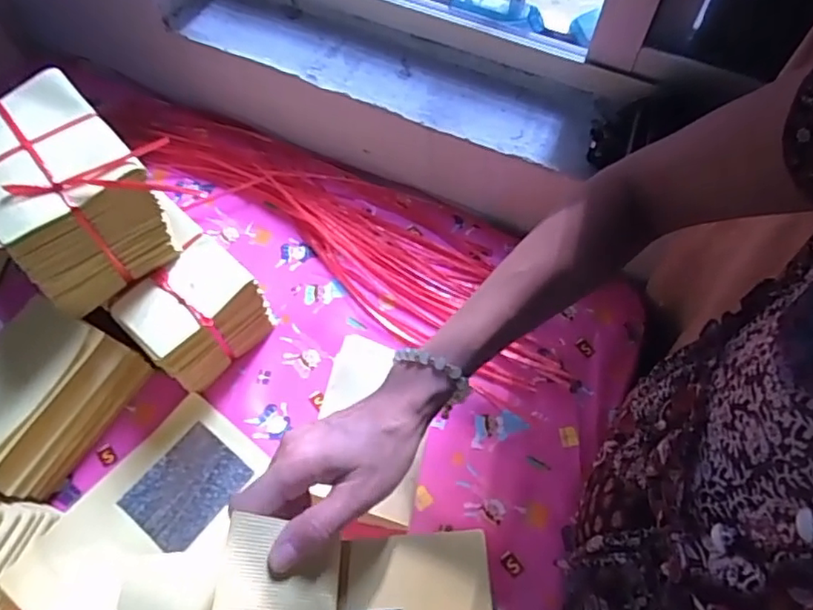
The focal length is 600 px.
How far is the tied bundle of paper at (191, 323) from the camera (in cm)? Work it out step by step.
Endpoints: (147, 356), (247, 270)
Actual span ≈ 14.1 cm
Span in pixels = √((247 - 147)² + (356 - 270)²) = 132 px
Distance = focal length × actual span / span in pixels = 600 × 14.1 / 132 = 64.1 cm
